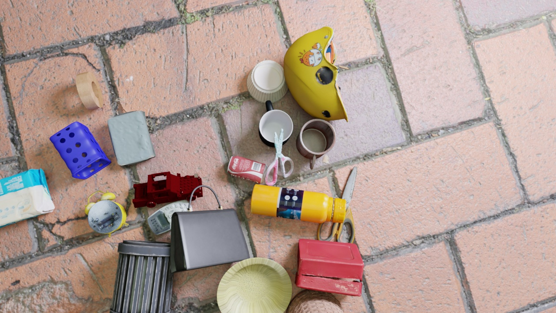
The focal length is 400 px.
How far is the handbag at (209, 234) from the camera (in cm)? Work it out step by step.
Edge pixels: (203, 185), (203, 267)
True span: about 20.0 cm
Span in pixels = 267 - 185 = 82 px
Distance = focal length * true span / span in pixels = 400 * 20.0 / 82 = 97.6 cm
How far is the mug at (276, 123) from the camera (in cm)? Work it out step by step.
Edge pixels: (270, 100), (270, 147)
True span: about 11.9 cm
Span in pixels = 147 - 100 = 47 px
Distance = focal length * true span / span in pixels = 400 * 11.9 / 47 = 101.3 cm
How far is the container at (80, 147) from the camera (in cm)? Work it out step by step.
Edge pixels: (66, 126), (96, 173)
True span: about 13.9 cm
Span in pixels = sqrt((96 - 66)^2 + (173 - 126)^2) = 56 px
Distance = focal length * true span / span in pixels = 400 * 13.9 / 56 = 99.3 cm
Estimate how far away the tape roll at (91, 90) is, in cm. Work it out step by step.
Edge pixels: (83, 72), (94, 109)
True span: about 9.7 cm
Span in pixels = sqrt((94 - 83)^2 + (109 - 72)^2) = 39 px
Distance = focal length * true span / span in pixels = 400 * 9.7 / 39 = 99.5 cm
